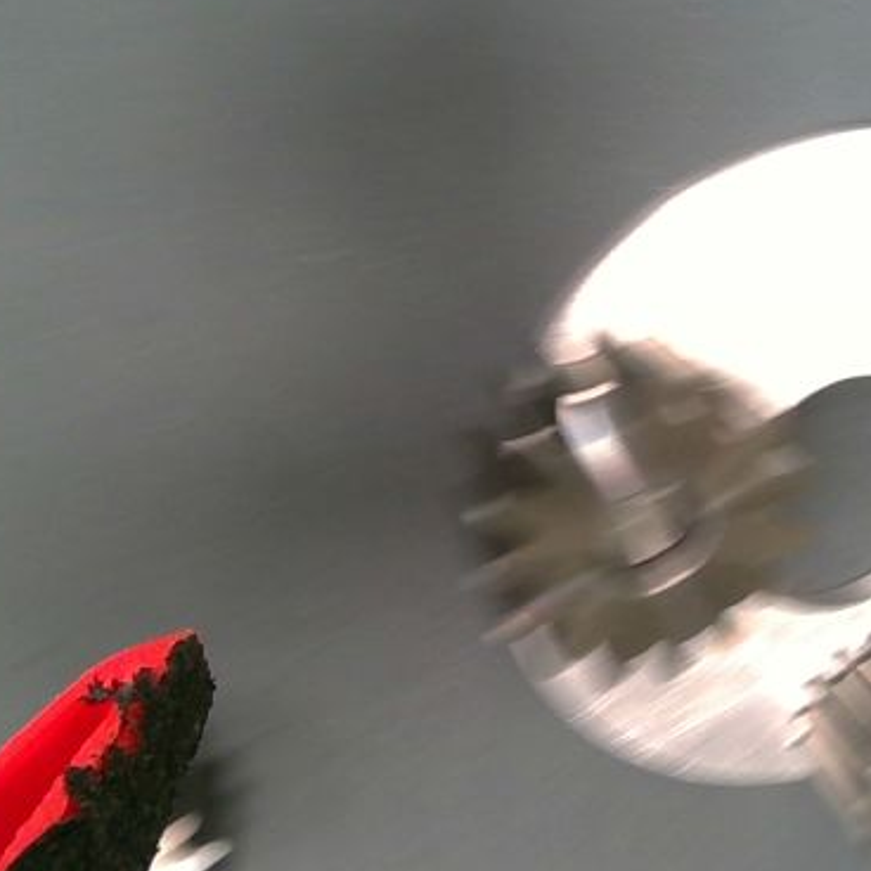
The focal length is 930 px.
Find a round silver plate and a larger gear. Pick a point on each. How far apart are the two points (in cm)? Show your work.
Round silver plate: pixel (805, 271), depth ≈ 15.9 cm
Larger gear: pixel (626, 519), depth ≈ 14.1 cm
Gap in the image plane ≈ 5.3 cm
Depth gap = 15.9 - 14.1 = 1.8 cm
Straight-line distance = √(gap in the image plane² + depth gap²) = √(5.3² + 1.8²) = 5.6 cm
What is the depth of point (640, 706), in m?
0.192
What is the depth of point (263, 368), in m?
0.149
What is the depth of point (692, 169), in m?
0.151
